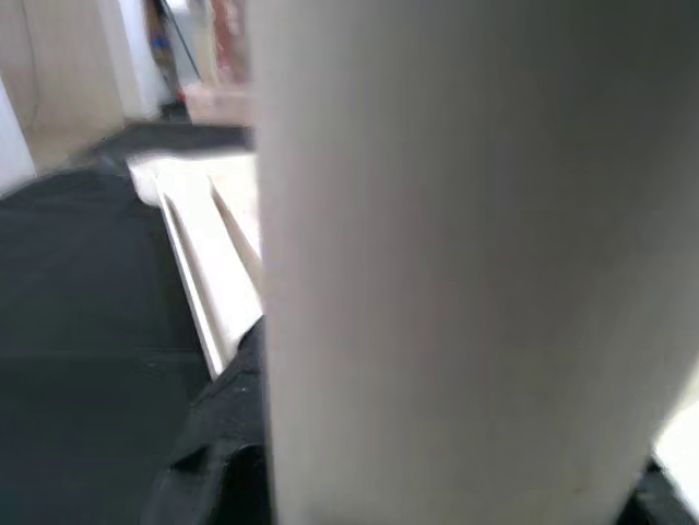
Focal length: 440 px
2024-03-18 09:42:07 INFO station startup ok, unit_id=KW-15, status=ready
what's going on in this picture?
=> a big, smooth grey object up close blocks most of the view, with a dark surface and a white object beside it on the left and a blurry room behind.
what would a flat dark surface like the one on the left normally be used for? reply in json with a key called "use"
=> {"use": "putting things on"}
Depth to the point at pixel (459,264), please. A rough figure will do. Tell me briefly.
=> Around 49 mm.
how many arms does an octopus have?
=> an octopus has eight arms.
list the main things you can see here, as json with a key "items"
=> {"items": ["large smooth grey object", "dark flat surface", "white object with raised edges", "black object at the bottom", "blurry background"]}
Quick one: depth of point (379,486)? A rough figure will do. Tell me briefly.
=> Roughly 63 mm from the viewpoint.
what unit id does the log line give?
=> it's KW-15
